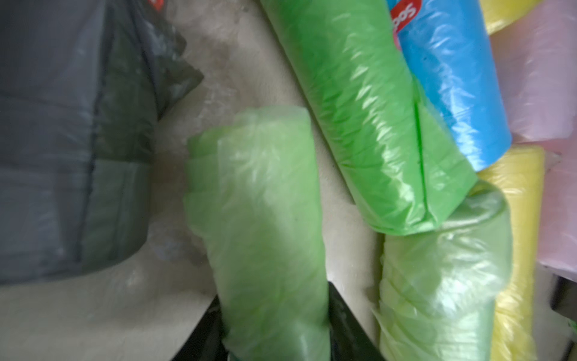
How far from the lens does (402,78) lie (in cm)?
7.4

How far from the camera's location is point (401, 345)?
11.2 centimetres

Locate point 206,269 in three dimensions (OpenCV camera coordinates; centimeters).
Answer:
(-3.7, 4.4, 10.1)

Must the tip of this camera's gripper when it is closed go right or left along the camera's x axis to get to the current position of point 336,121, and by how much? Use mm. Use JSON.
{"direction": "right", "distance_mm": 24}

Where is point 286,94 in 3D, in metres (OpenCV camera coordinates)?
(0.004, -0.039, 0.103)

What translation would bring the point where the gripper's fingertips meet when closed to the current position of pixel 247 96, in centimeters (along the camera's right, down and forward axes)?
(-1.5, -8.6, 0.3)

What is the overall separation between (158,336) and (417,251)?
0.435 ft

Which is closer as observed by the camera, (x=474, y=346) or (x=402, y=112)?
(x=402, y=112)

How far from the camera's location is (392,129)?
7.6 cm

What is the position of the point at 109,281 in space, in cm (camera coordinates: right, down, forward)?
(-7.5, 4.4, 8.9)

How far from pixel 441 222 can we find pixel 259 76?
0.104 m

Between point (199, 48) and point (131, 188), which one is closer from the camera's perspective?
point (131, 188)

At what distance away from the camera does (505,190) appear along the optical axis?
113mm

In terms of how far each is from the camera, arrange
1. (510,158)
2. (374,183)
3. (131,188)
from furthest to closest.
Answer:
1. (510,158)
2. (374,183)
3. (131,188)

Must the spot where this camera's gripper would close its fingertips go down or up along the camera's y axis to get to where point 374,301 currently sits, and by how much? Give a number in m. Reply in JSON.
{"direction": "down", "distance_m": 0.027}

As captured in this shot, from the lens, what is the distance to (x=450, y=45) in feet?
0.270

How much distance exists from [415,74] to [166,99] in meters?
0.103

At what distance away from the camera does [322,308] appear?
72mm

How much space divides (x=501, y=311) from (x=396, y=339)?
2.60 inches

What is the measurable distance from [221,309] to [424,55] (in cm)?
12.4

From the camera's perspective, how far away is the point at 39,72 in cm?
4.6

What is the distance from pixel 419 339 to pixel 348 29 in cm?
14.1

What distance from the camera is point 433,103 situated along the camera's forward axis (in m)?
0.089

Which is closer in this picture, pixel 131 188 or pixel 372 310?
pixel 131 188

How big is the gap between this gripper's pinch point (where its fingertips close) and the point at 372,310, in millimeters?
75

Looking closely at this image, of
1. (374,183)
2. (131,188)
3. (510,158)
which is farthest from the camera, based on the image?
(510,158)

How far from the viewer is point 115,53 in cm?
5.3
